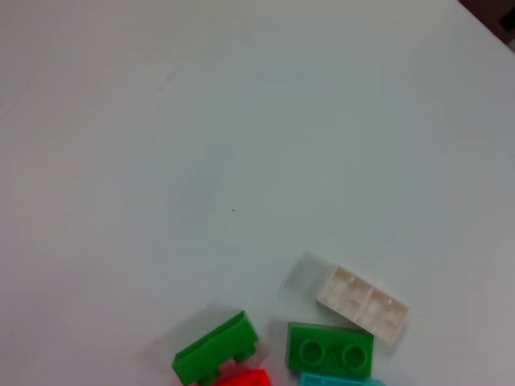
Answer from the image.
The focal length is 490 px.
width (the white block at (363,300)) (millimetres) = 15
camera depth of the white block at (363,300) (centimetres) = 18.2
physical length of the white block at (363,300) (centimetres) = 3.2
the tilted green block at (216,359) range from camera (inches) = 6.9
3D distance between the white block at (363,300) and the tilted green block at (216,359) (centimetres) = 5.7
